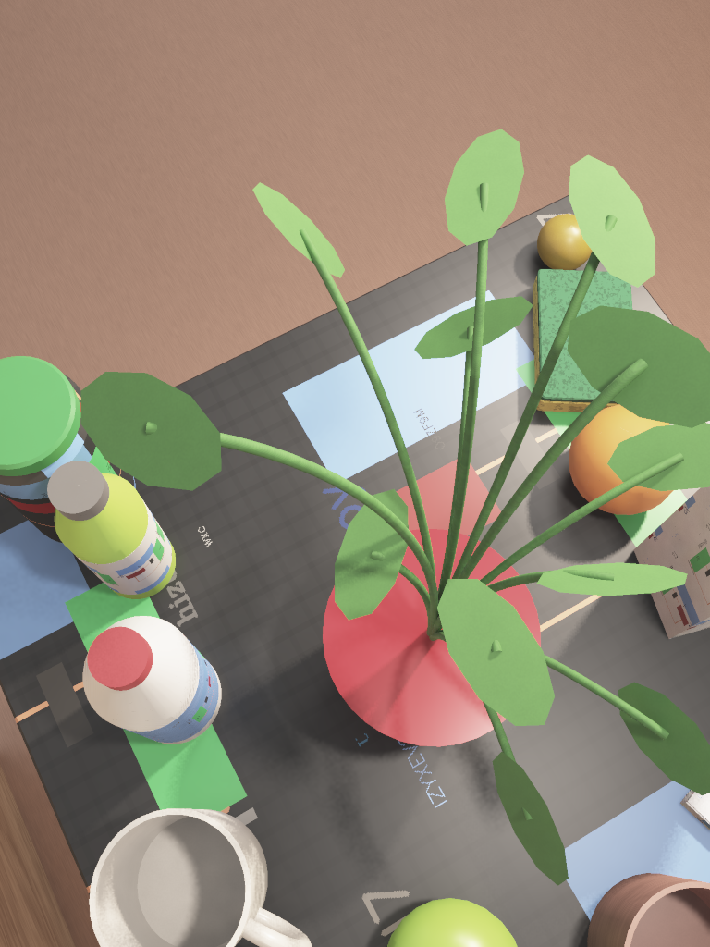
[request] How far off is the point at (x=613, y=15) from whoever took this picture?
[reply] Around 74.9 inches.
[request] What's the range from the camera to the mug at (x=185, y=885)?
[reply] Somewhere near 23.0 inches.
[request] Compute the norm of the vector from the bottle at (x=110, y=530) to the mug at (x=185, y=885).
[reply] About 9.1 inches, straight-line.
